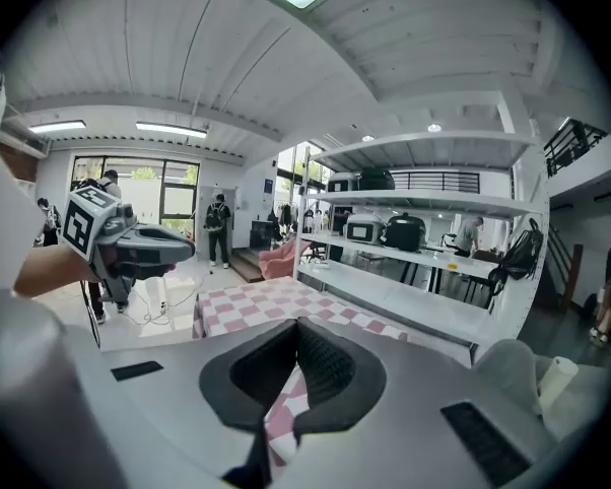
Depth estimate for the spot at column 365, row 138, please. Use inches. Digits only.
206.7
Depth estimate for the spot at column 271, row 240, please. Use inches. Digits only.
196.5
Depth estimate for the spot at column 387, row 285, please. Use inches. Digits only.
55.0
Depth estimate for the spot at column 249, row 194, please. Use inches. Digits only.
170.1
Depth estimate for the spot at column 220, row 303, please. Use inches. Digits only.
24.8
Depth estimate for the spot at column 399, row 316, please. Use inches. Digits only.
38.7
